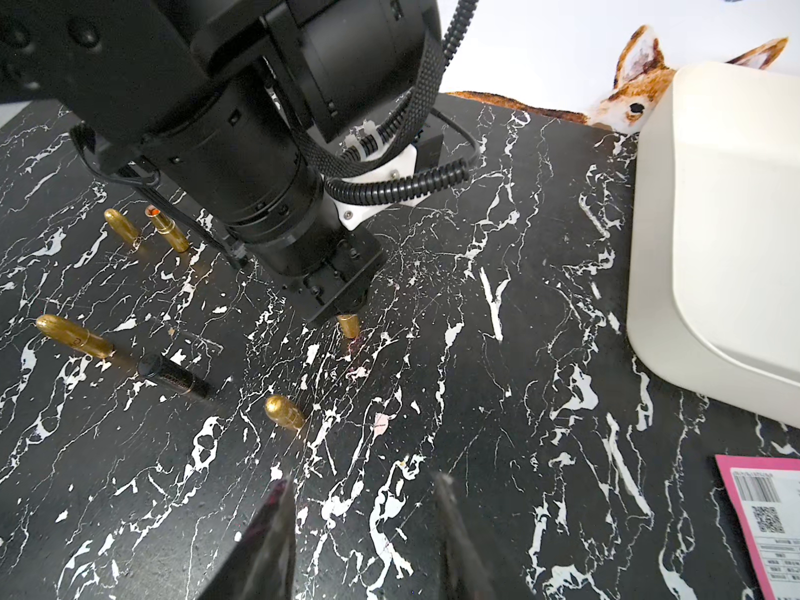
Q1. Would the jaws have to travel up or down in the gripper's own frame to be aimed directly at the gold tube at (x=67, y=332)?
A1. down

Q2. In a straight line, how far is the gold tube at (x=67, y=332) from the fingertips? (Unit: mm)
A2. 336 mm

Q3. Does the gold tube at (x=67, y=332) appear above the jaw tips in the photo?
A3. yes

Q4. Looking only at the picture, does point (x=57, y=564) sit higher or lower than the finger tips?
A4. lower

